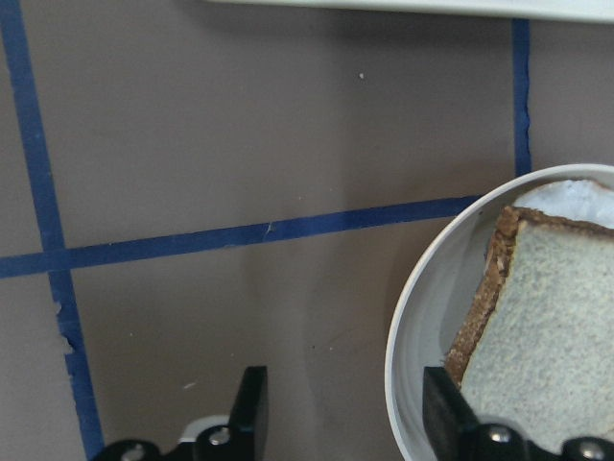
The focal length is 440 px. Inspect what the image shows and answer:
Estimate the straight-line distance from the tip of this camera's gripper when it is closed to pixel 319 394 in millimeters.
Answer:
88

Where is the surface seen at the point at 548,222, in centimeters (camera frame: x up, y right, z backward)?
(0.4, 10.1, -18.8)

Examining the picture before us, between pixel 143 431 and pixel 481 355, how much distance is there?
17.3cm

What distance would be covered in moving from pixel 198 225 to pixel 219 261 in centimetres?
2.1

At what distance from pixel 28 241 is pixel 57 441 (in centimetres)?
10.2

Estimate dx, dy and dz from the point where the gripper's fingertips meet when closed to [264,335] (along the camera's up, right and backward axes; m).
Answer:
(0.004, -0.036, -0.071)

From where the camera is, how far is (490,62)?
0.746 feet

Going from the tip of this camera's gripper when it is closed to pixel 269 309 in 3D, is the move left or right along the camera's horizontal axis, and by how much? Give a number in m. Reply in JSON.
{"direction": "left", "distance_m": 0.033}

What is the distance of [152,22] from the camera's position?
0.654ft

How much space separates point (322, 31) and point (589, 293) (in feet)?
0.568

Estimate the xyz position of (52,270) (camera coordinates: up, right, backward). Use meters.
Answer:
(-0.018, -0.121, -0.209)

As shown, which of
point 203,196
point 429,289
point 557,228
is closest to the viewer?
point 557,228

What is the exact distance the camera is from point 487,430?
111 millimetres

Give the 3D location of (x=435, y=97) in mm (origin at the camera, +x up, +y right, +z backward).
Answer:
(68, 64, -226)

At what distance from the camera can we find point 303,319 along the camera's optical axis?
23.3 centimetres

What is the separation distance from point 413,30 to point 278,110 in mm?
77

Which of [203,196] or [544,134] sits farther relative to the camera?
[544,134]

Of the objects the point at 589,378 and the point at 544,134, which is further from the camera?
the point at 544,134

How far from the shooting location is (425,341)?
23.9 centimetres

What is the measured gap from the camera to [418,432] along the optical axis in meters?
0.235

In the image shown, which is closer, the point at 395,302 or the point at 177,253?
the point at 177,253

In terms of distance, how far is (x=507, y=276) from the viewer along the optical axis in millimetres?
195

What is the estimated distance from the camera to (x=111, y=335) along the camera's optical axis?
0.219m

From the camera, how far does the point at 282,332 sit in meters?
0.233

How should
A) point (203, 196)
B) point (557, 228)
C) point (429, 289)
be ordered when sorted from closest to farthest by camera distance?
point (557, 228) → point (203, 196) → point (429, 289)

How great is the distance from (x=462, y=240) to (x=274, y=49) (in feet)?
0.437

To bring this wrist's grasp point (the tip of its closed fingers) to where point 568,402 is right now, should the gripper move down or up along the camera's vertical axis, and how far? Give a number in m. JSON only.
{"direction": "down", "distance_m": 0.028}
